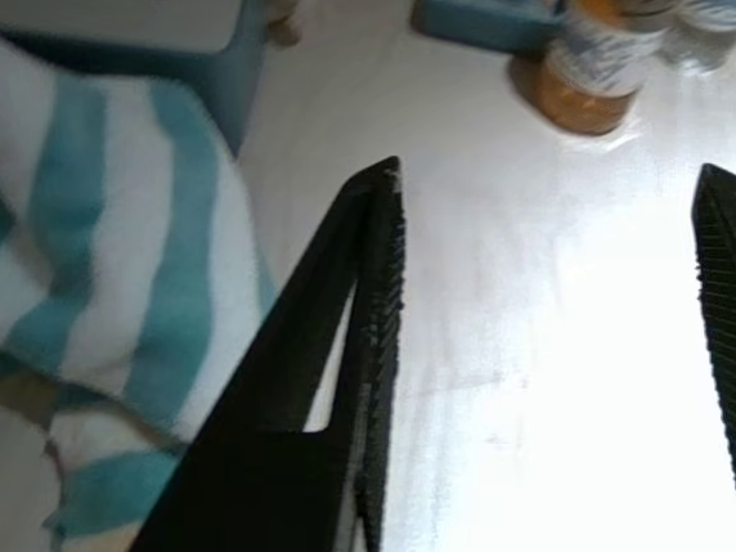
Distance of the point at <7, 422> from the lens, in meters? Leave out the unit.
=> 0.41
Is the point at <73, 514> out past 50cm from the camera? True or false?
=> False
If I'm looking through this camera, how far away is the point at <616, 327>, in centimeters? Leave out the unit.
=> 46
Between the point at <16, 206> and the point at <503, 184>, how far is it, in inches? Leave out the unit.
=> 11
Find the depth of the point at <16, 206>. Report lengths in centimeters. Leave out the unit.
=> 36
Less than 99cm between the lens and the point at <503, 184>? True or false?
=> True
